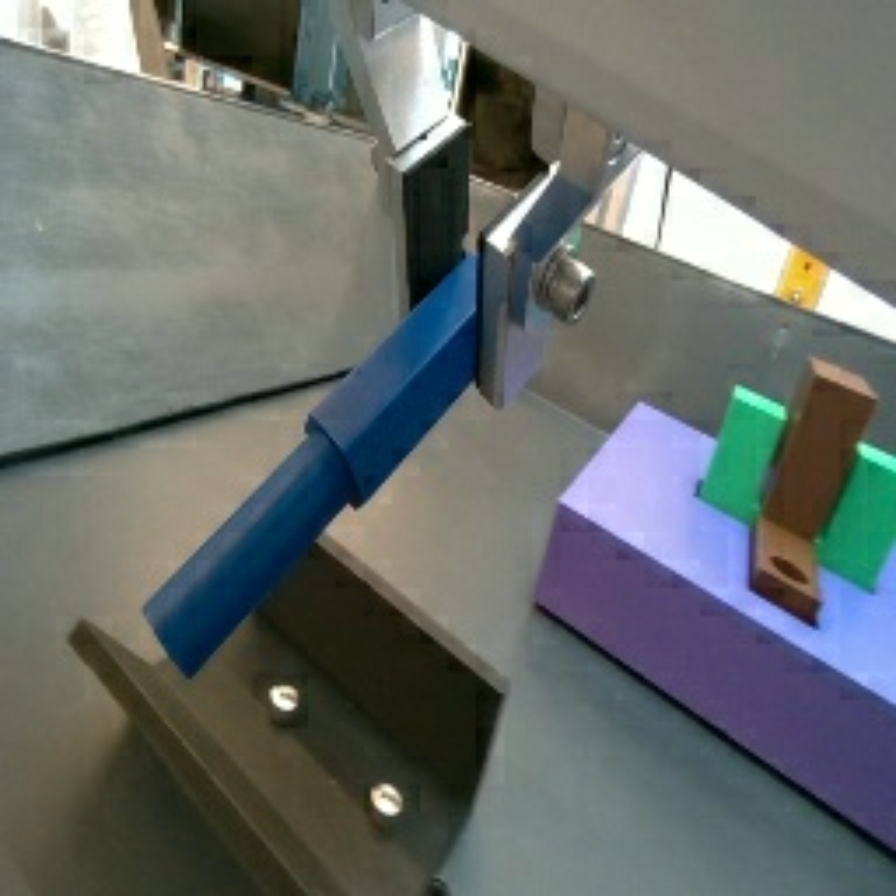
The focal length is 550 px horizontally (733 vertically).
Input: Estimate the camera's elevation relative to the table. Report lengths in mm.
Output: 173 millimeters
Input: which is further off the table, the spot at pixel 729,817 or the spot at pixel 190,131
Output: The spot at pixel 190,131
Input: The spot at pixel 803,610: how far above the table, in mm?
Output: 57 millimeters
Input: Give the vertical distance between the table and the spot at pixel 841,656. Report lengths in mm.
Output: 54 millimeters
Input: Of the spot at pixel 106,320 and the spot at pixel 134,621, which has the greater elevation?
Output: The spot at pixel 106,320
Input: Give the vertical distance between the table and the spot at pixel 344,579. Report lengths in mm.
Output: 44 millimeters
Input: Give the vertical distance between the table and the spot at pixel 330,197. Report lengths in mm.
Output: 101 millimeters
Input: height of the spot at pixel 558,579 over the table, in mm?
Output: 20 millimeters
